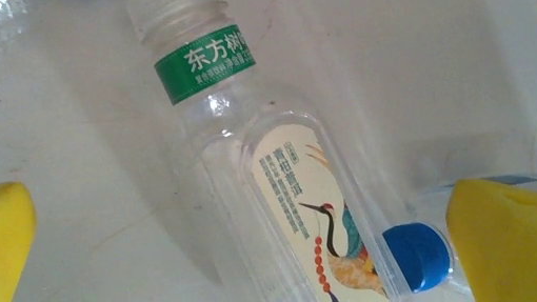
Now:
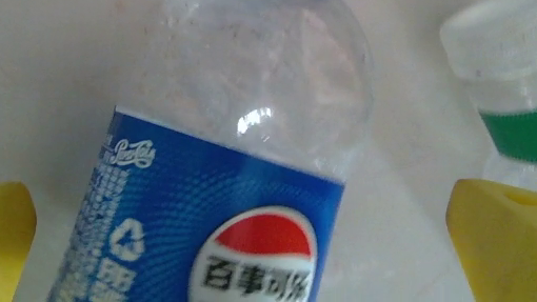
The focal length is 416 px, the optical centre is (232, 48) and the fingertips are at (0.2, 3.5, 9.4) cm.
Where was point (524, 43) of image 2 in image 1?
[159, 0]
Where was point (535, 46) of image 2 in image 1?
[168, 2]
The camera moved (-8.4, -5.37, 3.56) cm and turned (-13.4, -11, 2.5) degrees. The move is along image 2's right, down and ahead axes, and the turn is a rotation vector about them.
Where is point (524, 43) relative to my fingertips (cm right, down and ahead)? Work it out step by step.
In image 1: (159, 0)
Lens distortion: small
Corrected for the turn = (159, 0) rotated by (13.4, 11, -2.5) degrees = (234, -100)
Shift in x = 234 - 524 = -290 px
Pixels from centre = 234 - 232 = 2 px
Depth = (focal length × move right - pixels from centre × move ahead) / shift = (416 × (-8.4) - 2 × 3.56) / (-290) = (-3494.4 - 7.12) / (-290) = -3501.52 / (-290) = 12.1 cm
Right of the camera = (x - centre x) × depth / focal length = (524 - 232) × 12.1 / 416 = 8.5 cm
Down from the camera = (y - centre y) × depth / focal length = (43 - 48) × 12.1 / 416 = -0.1 cm
Offset = (right, down, depth) - fingertips = (8.5, -0.1, 12.1) - (0.2, 3.5, 9.4) = (8.3, -3.6, 2.7) cm
Between the fingers? no
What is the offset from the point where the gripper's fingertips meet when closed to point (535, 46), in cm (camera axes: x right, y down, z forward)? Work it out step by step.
In image 1: (168, 2)
Lens distortion: small
Corrected for the turn = (168, 2) rotated by (13.4, 11, -2.5) degrees = (243, -99)
Shift in x = 243 - 535 = -292 px
Pixels from centre = 243 - 232 = 11 px
Depth = (focal length × move right - pixels from centre × move ahead) / shift = (416 × (-8.4) - 11 × 3.56) / (-292) = (-3494.4 - 39.16) / (-292) = -3533.56 / (-292) = 12.1 cm
Right of the camera ≈ 9.0 cm
Down from the camera ≈ -0.1 cm
Offset = (right, down, depth) - fingertips = (9.0, -0.1, 12.1) - (0.2, 3.5, 9.4) = (8.8, -3.6, 2.7) cm
Between the fingers? no
